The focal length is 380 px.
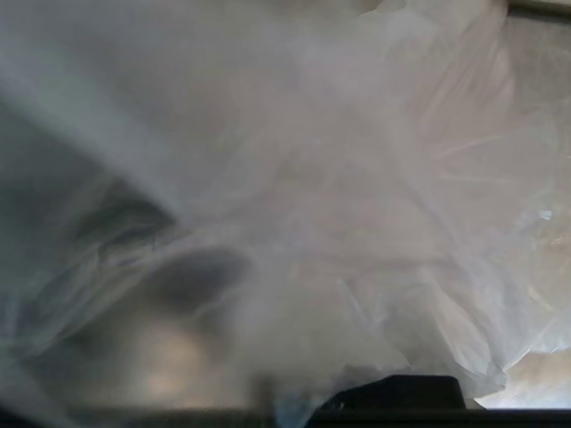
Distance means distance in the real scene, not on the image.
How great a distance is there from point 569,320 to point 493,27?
449 mm

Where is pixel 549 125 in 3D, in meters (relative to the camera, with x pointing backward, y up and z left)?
(-0.494, 0.119, -0.352)

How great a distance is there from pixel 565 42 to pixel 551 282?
0.337m

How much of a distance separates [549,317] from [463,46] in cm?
44.1

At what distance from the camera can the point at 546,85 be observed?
481mm

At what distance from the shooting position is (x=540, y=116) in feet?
1.617

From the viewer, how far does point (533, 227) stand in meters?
0.539

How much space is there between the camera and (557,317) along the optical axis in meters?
0.573

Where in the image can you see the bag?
(337, 208)

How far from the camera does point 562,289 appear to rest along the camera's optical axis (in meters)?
0.559

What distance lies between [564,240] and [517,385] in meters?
0.266

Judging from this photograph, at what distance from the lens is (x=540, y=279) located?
1.845ft

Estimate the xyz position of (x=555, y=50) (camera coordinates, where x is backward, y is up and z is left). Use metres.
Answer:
(-0.467, 0.206, -0.341)

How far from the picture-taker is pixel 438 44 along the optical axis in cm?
39.3

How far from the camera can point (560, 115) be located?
0.487 meters
